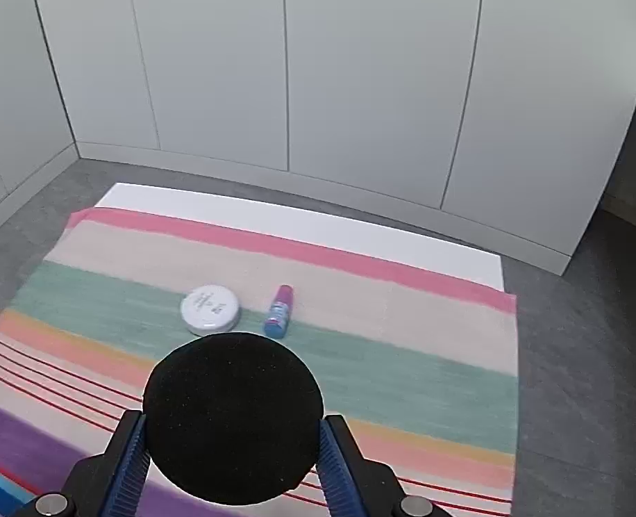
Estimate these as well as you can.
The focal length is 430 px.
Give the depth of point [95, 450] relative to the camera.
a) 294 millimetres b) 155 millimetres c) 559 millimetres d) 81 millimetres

a

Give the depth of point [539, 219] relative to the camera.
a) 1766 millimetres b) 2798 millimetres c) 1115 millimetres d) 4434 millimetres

c

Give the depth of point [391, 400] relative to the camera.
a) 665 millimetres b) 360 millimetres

b

